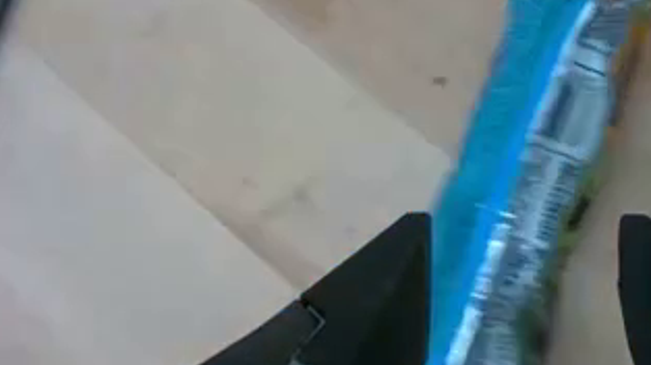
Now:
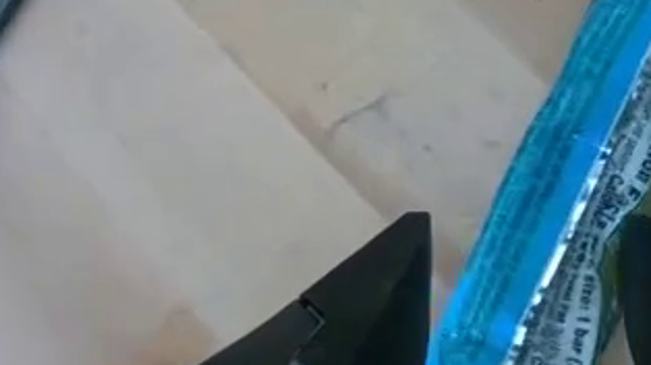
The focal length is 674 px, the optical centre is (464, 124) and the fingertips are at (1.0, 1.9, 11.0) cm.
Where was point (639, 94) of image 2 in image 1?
[531, 161]
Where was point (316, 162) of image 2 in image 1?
[243, 255]
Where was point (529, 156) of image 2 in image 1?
[439, 227]
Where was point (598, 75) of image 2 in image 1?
[495, 148]
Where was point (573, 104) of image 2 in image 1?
[475, 176]
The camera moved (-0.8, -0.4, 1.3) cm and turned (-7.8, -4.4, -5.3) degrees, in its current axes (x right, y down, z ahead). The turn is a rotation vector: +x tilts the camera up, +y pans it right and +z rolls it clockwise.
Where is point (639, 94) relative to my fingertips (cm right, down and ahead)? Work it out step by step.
In image 1: (531, 161)
Lens distortion: small
Corrected for the turn = (531, 161) rotated by (7.8, 4.4, 5.3) degrees = (584, 78)
Disparity in x = 584 - 639 = -55 px
Pixels from centre = 584 - 464 = 120 px
Depth = (focal length × move right - pixels from centre × move ahead) / disparity = (674 × (-0.8) - 120 × 1.3) / (-55) = (-539.2 - 156) / (-55) = -695.2 / (-55) = 12.6 cm
Right of the camera = (x - centre x) × depth / focal length = (639 - 464) × 12.6 / 674 = 3.3 cm
Down from the camera = (y - centre y) × depth / focal length = (94 - 124) × 12.6 / 674 = -0.6 cm
Offset = (right, down, depth) - fingertips = (3.3, -0.6, 12.6) - (1.0, 1.9, 11.0) = (2.3, -2.5, 1.6) cm
Would closing now pinch that exact spot? no
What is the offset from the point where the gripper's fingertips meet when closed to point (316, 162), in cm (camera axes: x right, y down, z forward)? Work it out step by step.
In image 1: (243, 255)
Lens distortion: small
Corrected for the turn = (243, 255) rotated by (7.8, 4.4, 5.3) degrees = (295, 142)
Disparity in x = 295 - 316 = -21 px
Pixels from centre = 295 - 464 = -169 px
Depth = (focal length × move right - pixels from centre × move ahead) / disparity = (674 × (-0.8) - (-169) × 1.3) / (-21) = (-539.2 - (-219.7)) / (-21) = -319.5 / (-21) = 15.2 cm
Right of the camera = (x - centre x) × depth / focal length = (316 - 464) × 15.2 / 674 = -3.3 cm
Down from the camera = (y - centre y) × depth / focal length = (162 - 124) × 15.2 / 674 = 0.9 cm
Offset = (right, down, depth) - fingertips = (-3.3, 0.9, 15.2) - (1.0, 1.9, 11.0) = (-4.3, -1.0, 4.2) cm
Would closing now pinch that exact spot? no
